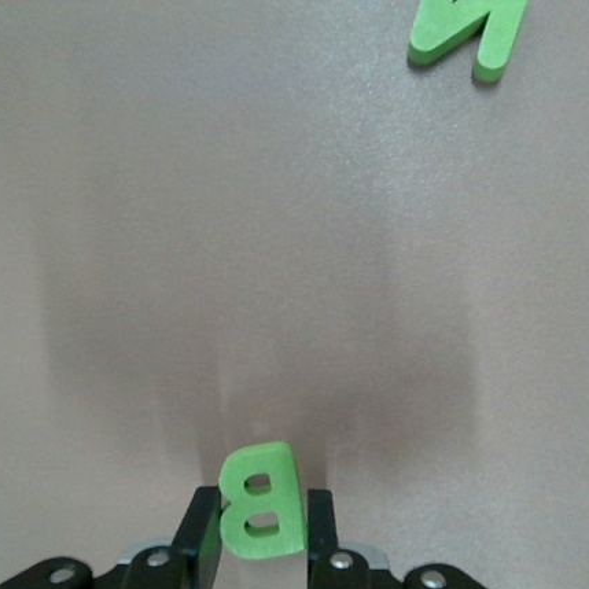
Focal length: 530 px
Operator: Grasp planning: width of the small green letter seen at column 275, row 497? Report lengths in centimetres. Format: JSON
Robot: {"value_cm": 2.1}
Operator: What size is the small green letter seen at column 275, row 497 along its longest edge? Report lengths in centimetres. Format: JSON
Robot: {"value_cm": 3.3}
